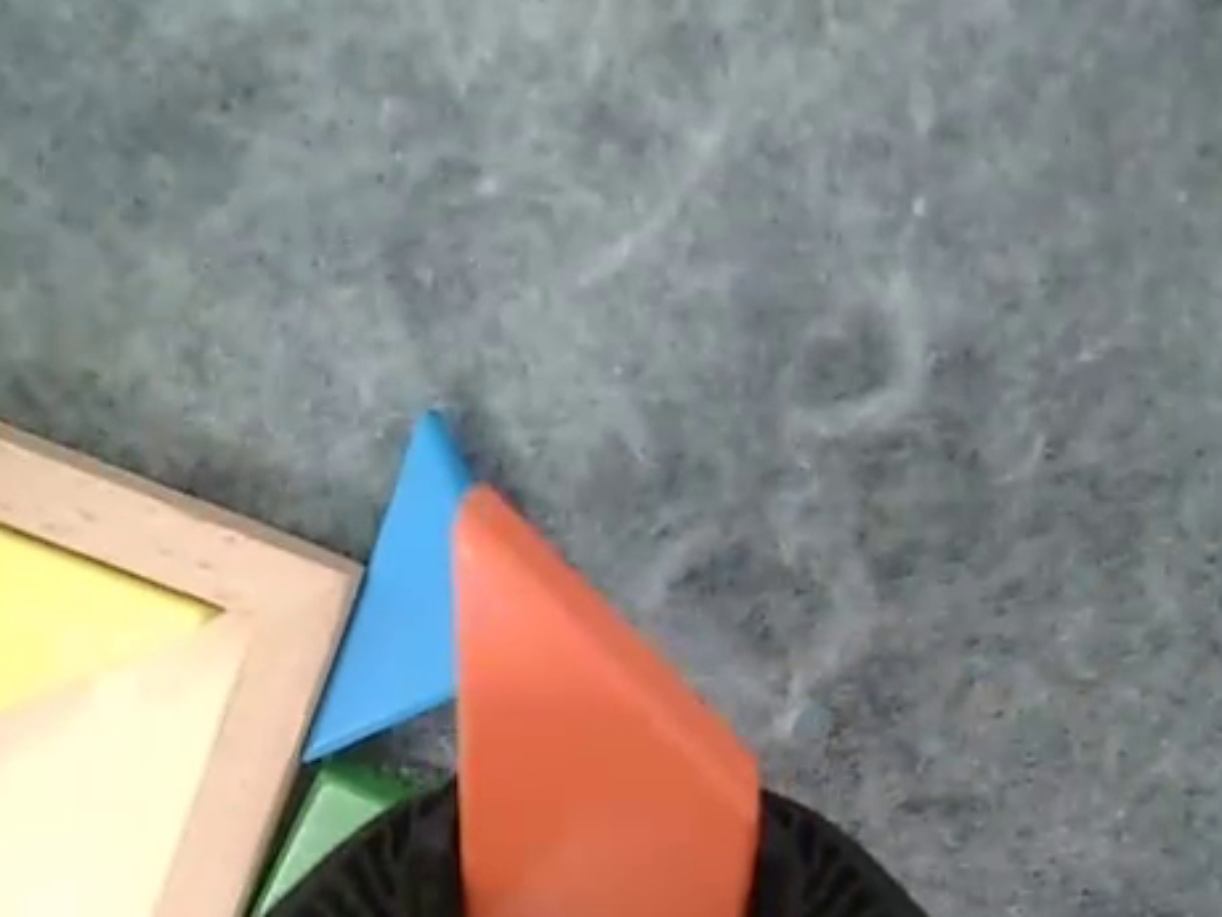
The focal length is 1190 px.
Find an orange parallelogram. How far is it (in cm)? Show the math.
Location: (585, 711)
Edge pixels: (464, 843), (756, 836)
Size in the image = sqrt((756 - 464)**2 + (843 - 836)**2) = 292 px
Real size ~ 2.8 cm
Depth = focal length * real size / size in the image = 1190 * 2.8 / 292 = 11.4 cm
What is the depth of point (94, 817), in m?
0.16
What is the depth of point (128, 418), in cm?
15.2
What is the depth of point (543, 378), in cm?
15.3
